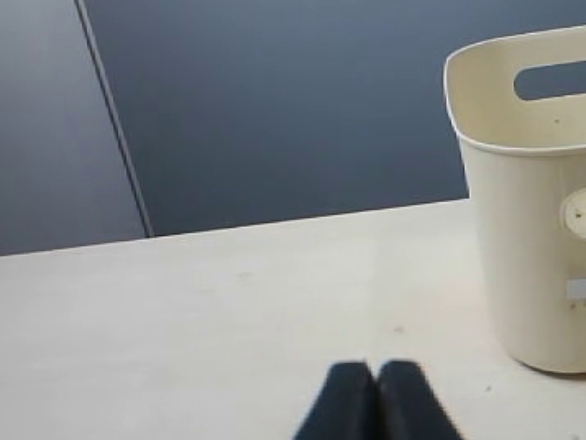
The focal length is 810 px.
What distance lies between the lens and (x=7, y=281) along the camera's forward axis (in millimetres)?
744

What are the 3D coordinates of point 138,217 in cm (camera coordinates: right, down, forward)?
(-21.0, -0.4, 113.4)

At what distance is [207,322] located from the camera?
612 millimetres

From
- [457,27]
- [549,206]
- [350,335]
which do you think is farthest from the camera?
[457,27]

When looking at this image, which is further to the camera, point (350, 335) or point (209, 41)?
point (209, 41)

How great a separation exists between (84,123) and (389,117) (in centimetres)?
40.3

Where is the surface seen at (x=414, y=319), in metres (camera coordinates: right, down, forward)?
(0.085, 0.070, 0.562)

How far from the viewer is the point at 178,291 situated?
66.9 centimetres

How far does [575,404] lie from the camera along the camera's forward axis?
1.474 ft

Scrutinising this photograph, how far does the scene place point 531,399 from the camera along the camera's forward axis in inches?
18.12

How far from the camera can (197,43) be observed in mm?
1029

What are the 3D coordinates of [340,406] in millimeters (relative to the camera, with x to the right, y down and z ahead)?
(6, 23, 100)

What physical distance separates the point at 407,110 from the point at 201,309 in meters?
0.493

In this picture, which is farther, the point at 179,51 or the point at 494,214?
the point at 179,51

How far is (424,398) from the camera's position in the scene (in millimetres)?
100

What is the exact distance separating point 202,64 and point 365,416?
3.192ft

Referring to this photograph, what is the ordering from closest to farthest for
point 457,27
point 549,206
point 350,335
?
1. point 549,206
2. point 350,335
3. point 457,27

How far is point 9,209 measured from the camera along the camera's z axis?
3.729ft

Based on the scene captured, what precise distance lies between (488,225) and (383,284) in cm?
16.3

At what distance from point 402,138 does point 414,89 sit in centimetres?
6.6

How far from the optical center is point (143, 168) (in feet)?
3.617

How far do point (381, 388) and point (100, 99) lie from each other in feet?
3.354
